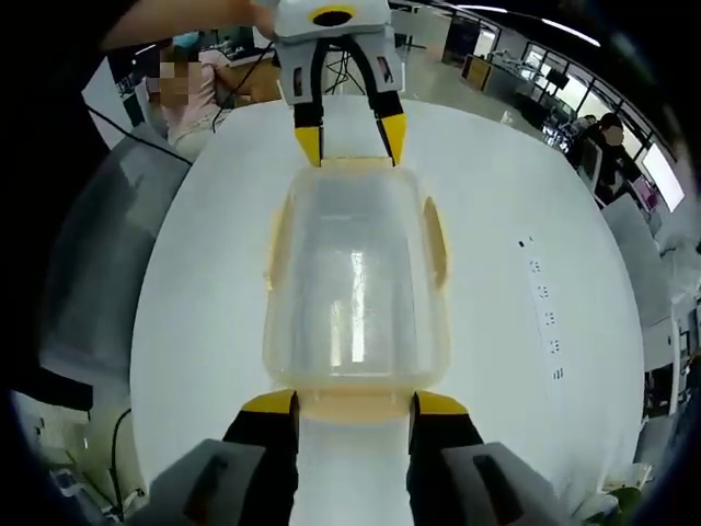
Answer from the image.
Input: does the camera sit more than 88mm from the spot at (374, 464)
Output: Yes.
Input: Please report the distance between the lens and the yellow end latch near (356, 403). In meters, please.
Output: About 0.106m from the camera.
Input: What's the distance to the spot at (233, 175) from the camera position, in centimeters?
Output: I'd estimate 32.7cm.
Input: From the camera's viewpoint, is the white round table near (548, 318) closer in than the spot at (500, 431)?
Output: No.
